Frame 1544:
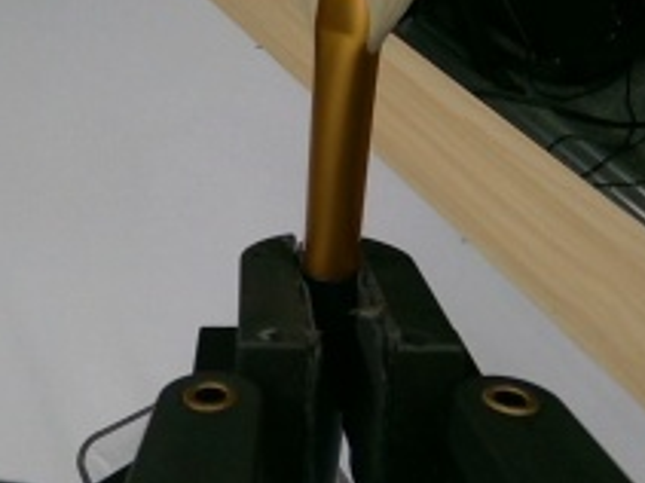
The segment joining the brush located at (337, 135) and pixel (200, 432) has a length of 4cm.
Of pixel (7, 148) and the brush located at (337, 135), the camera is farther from pixel (7, 148).
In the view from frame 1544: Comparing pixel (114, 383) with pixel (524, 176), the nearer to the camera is pixel (114, 383).
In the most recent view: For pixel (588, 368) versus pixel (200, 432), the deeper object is pixel (588, 368).
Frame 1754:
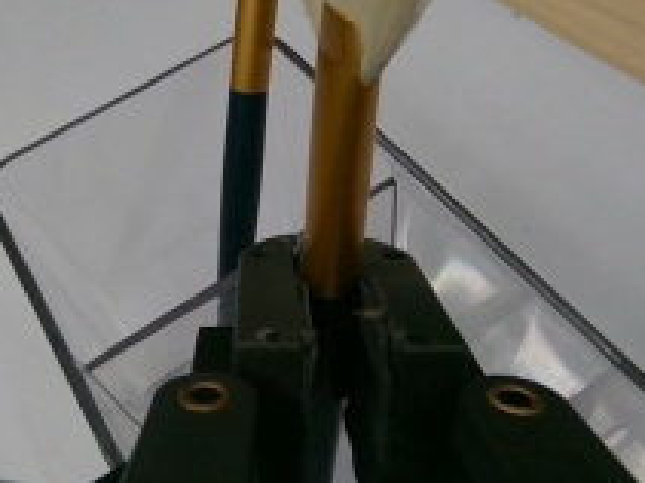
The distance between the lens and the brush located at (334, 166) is 9cm.
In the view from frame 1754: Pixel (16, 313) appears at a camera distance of 21cm.
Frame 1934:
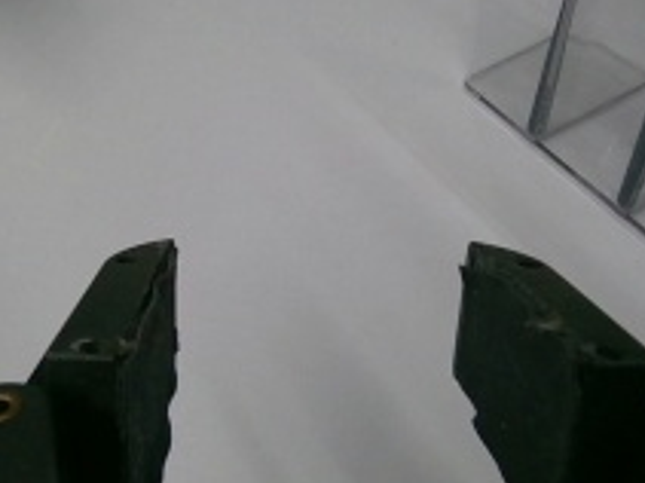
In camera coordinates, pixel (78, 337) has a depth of 7cm.
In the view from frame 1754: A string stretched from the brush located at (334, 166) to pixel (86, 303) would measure 15cm.
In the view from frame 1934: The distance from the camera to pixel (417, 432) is 18cm.
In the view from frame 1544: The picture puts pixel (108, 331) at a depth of 32cm.
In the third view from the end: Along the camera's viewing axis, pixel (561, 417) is 7cm out.
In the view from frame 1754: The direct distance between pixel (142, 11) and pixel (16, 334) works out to 17cm.
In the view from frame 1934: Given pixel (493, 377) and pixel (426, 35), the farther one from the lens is pixel (426, 35).
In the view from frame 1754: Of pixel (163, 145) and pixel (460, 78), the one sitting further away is pixel (460, 78).
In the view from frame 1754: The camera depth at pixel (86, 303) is 21cm.
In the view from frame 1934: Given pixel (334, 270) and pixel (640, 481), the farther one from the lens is pixel (334, 270).
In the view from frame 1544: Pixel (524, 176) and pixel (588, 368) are 14cm apart.
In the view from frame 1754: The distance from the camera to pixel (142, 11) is 30cm.
